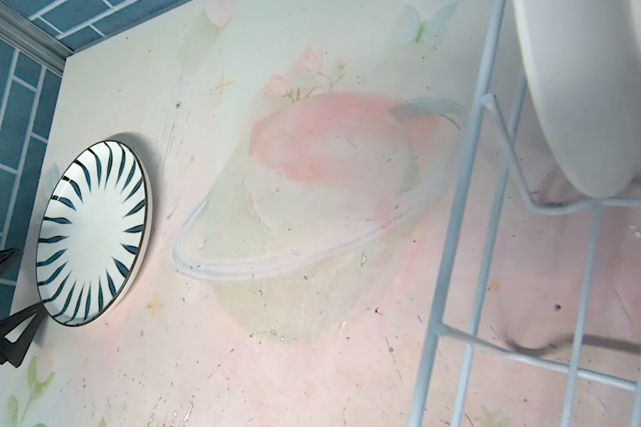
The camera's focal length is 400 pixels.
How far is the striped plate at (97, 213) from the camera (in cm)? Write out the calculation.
True size ~ 20.8 cm
Edge pixels: (69, 325), (116, 141)
Size in pixels = sqrt((116 - 69)**2 + (325 - 141)**2) = 190 px
Depth = focal length * true size / size in pixels = 400 * 20.8 / 190 = 43.8 cm
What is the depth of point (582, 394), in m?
0.213
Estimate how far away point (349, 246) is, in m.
0.301
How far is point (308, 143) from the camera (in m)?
0.339
